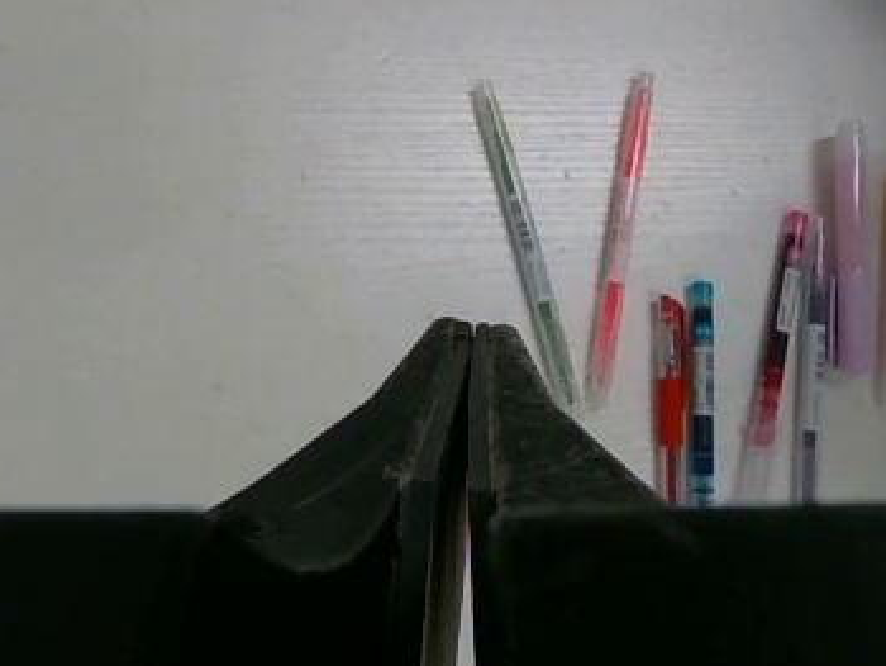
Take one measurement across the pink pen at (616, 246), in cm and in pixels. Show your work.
Real span ≈ 15.1 cm
Edge pixels: (594, 403), (642, 75)
Span in pixels = sqrt((642 - 594)^2 + (403 - 75)^2) = 331 px
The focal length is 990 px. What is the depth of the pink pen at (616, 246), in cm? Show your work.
Depth = focal length * real span / span in pixels = 990 * 15.1 / 331 = 45.2 cm
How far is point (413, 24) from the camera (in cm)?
43.7
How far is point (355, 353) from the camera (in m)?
0.40
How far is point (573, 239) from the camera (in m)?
0.44
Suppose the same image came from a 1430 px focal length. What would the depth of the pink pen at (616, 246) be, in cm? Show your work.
Depth = focal length * real span / span in pixels = 1430 * 15.1 / 331 = 65.2 cm
